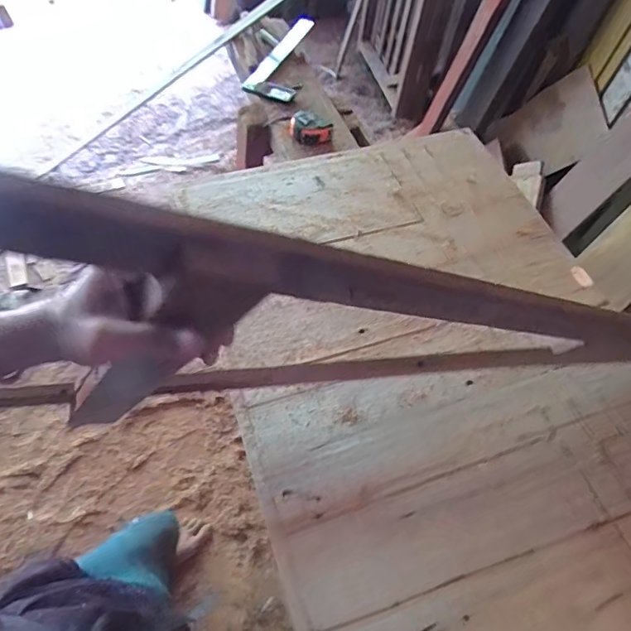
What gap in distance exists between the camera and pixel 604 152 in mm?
1245

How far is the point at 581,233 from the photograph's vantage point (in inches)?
51.64

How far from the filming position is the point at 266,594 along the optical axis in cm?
116.1

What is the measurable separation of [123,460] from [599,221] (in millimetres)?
1442

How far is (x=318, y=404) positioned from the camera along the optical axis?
0.632 m

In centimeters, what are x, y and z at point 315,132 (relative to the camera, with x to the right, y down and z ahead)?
(0.1, -35.3, 91.8)

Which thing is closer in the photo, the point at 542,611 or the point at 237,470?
the point at 542,611

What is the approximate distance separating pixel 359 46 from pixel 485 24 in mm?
730

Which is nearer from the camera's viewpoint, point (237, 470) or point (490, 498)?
point (490, 498)

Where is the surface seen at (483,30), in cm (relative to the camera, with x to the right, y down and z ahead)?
(45.1, -76.7, 127.6)

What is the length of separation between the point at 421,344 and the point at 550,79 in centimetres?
106.4

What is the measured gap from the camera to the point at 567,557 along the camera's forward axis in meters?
0.555

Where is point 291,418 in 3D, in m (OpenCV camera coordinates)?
(-0.031, 0.135, 0.619)

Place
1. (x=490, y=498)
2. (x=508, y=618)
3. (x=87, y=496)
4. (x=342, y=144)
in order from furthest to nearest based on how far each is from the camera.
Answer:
(x=87, y=496), (x=342, y=144), (x=490, y=498), (x=508, y=618)

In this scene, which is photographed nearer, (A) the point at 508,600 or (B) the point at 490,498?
(A) the point at 508,600

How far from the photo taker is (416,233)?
80.4cm

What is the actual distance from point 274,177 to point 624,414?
652 mm

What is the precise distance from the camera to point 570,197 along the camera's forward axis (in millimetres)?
1318

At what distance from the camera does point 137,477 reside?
1287mm

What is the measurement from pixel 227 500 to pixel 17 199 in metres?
1.204

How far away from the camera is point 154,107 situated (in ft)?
6.113

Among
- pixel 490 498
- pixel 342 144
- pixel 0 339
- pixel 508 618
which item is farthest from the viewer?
pixel 342 144

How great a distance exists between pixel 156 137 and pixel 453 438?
5.567ft
